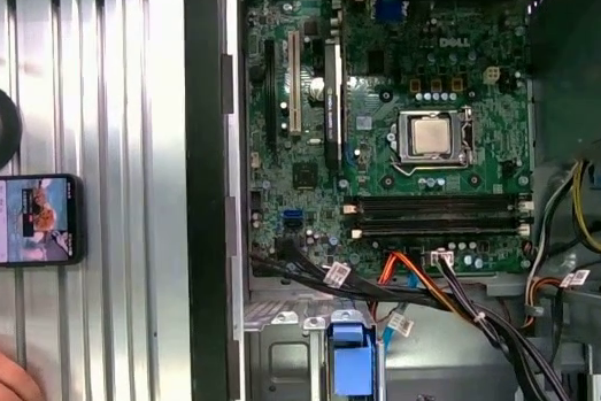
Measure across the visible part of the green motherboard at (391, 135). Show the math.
True size ≈ 24.3 cm
Opposite edges: (248, 137), (527, 134)
Apparent size = √((527 − 248)² + (137 − 134)²) = 279 px
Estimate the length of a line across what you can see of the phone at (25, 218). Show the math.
True size ≈ 7.7 cm
Opposite edges: (24, 175), (27, 264)
Apparent size = √((27 − 24)² + (264 − 175)²) = 89 px
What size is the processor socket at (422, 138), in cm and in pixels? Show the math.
True size ≈ 5.2 cm
Opposite edges: (399, 138), (460, 138)
Apparent size = 460 − 399 = 61 px
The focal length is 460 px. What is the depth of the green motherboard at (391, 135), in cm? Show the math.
Distance from the camera = focal length × true size / apparent size = 460 × 24.3 / 279 = 40.1 cm
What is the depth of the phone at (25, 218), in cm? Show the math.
Distance from the camera = focal length × true size / apparent size = 460 × 7.7 / 89 = 39.8 cm
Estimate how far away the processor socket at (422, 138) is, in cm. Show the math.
Distance from the camera = focal length × true size / apparent size = 460 × 5.2 / 61 = 39.2 cm
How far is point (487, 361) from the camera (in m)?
0.410
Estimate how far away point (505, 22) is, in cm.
39.4
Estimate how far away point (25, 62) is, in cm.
40.7
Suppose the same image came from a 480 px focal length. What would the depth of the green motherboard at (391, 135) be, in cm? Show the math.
Distance from the camera = focal length × true size / apparent size = 480 × 24.3 / 279 = 41.8 cm
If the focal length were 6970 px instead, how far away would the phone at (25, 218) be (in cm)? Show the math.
Distance from the camera = focal length × true size / apparent size = 6970 × 7.7 / 89 = 603.0 cm
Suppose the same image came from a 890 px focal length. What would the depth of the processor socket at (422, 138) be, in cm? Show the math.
Distance from the camera = focal length × true size / apparent size = 890 × 5.2 / 61 = 75.9 cm
